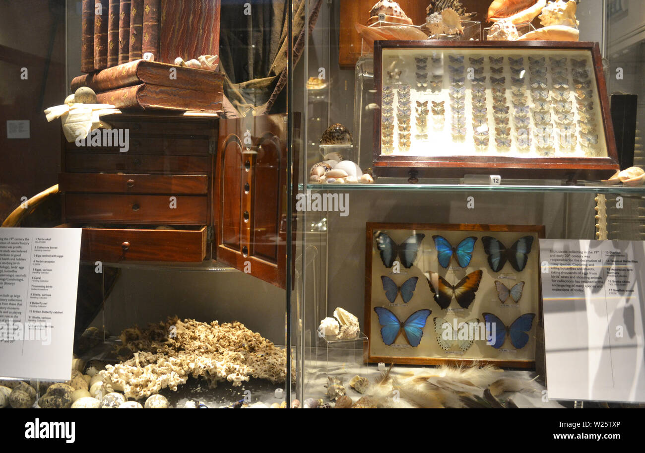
Tell me the distance from the viewpoint to the pinned butterfly specimen at (x=400, y=327). Give it in meters. Roughly is fine.
Answer: About 1.3 m
What depth does the camera see the white branching coral at in meters? Roughly is fine.
Answer: About 1.3 m
What's the depth of the glass shelf at (x=171, y=266) in this frame in meters? Roughly is fine.
Answer: About 1.3 m
Straight-line distance, the large conch shell at (x=552, y=33) to the wooden frame at (x=497, y=162) in meters? Roughly is fine.
Answer: About 0.3 m
Need depth of the wooden butterfly display case at (x=491, y=109) from the camera. Give it in meters. Roughly is fine.
Answer: About 1.2 m
Looking at this photo, what's the depth of the wooden frame at (x=497, y=162) in meters? Roughly is fine.
Answer: About 1.1 m
